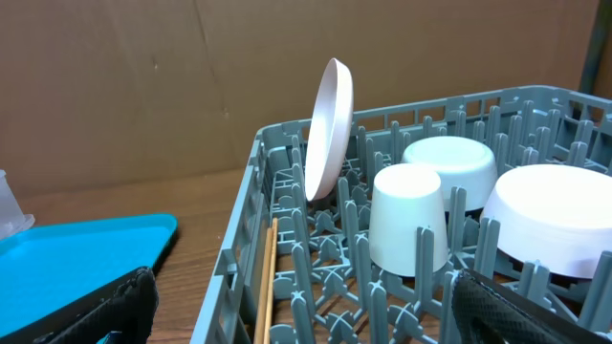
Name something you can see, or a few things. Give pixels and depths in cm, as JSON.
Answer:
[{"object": "wooden chopstick", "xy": [270, 286], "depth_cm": 30.5}]

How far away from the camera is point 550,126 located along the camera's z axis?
0.480m

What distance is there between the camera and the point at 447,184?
0.325m

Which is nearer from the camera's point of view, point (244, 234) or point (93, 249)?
point (244, 234)

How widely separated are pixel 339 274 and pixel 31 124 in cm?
67.0

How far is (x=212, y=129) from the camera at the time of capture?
0.602 m

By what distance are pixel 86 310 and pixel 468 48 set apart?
0.624 metres

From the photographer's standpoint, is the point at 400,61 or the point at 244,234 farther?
the point at 400,61

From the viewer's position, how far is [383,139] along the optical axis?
1.762 feet

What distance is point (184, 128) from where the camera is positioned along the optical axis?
60.1cm

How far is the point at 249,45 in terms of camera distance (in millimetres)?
534

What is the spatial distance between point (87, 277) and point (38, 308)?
53 millimetres

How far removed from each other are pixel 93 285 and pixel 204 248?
0.451ft

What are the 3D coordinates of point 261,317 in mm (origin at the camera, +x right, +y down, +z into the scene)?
(-36, 126, 265)

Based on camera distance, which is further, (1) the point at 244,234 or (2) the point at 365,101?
(2) the point at 365,101

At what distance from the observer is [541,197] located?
0.849ft

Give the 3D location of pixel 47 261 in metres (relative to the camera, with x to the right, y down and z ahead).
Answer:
(-0.371, 0.132, 0.445)

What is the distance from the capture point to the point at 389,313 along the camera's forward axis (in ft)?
0.849
